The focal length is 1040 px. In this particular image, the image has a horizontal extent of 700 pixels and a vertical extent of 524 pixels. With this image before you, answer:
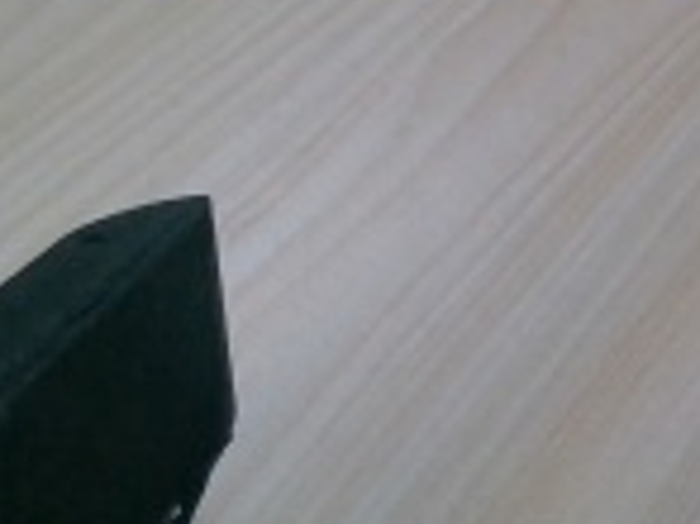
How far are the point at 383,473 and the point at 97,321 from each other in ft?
0.431

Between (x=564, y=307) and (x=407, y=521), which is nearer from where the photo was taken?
(x=407, y=521)

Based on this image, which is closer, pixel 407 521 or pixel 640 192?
pixel 407 521

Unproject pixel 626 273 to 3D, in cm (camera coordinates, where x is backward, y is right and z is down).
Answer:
(-22.2, 6.1, 0.3)

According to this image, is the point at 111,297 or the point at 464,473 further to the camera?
the point at 464,473

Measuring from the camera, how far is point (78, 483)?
0.254ft

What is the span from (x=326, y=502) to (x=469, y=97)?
0.344ft

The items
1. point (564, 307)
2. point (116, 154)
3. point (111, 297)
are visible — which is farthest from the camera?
point (116, 154)

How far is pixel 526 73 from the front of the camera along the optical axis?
25.6cm

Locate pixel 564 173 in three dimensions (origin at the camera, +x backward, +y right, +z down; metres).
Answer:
(-0.238, 0.050, -0.021)

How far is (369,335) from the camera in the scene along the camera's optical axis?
0.220 m

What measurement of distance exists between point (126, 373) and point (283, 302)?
0.143 meters

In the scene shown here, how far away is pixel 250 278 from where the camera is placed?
0.230m

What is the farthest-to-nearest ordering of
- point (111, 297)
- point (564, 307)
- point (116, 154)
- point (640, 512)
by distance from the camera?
point (116, 154), point (564, 307), point (640, 512), point (111, 297)

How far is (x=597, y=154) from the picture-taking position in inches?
9.48

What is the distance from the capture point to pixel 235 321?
0.737ft

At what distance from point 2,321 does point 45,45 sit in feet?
0.678

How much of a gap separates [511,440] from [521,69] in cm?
10.0

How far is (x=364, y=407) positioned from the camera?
21.1cm

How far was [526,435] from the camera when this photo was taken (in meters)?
0.204

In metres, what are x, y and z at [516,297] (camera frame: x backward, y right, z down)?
(-0.222, 0.036, 0.008)

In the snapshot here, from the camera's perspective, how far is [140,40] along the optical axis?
27.1 centimetres

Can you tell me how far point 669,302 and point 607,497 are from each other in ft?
0.153
